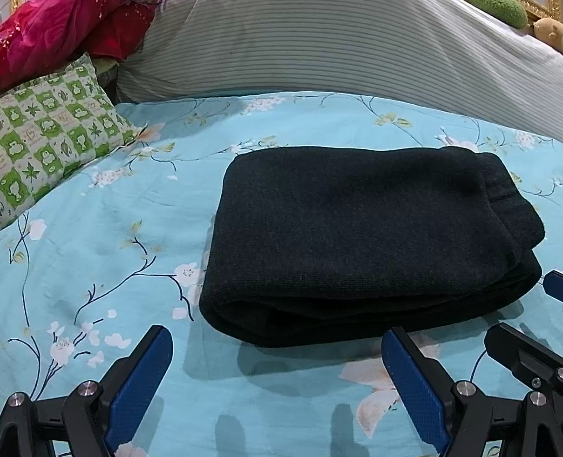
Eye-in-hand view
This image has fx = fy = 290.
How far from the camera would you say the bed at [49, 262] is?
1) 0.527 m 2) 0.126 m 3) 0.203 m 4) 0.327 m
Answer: 3
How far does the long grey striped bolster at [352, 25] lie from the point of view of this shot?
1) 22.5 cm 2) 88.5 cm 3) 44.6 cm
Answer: 3
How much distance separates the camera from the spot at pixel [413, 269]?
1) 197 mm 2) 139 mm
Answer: 2
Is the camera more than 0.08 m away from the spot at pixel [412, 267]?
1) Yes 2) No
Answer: 1
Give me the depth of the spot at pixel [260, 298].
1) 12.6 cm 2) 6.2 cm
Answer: 1
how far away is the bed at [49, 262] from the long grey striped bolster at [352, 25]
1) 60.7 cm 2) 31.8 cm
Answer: 1
